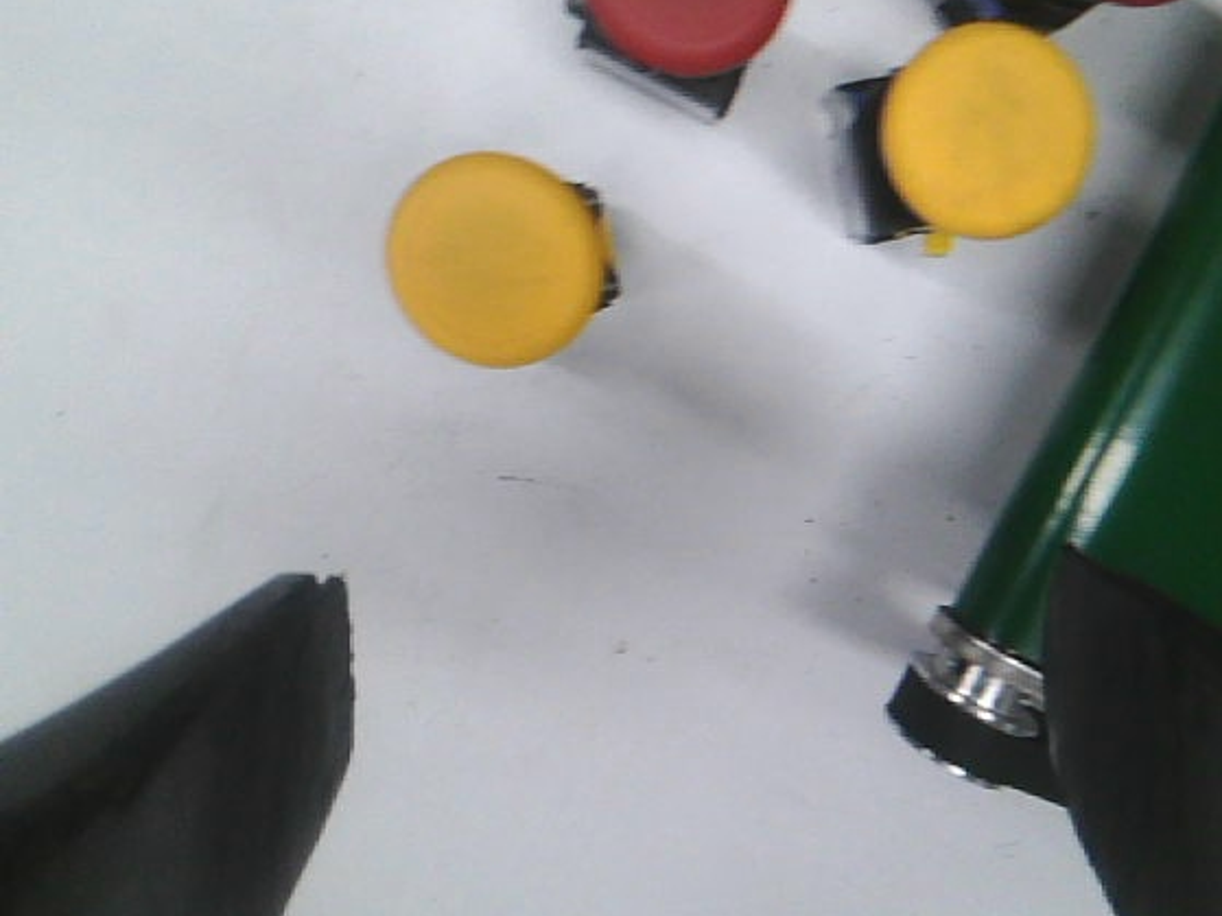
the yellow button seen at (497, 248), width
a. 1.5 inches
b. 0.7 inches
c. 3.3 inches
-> a. 1.5 inches
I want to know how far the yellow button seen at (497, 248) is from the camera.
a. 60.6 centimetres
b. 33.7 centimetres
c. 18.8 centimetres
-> c. 18.8 centimetres
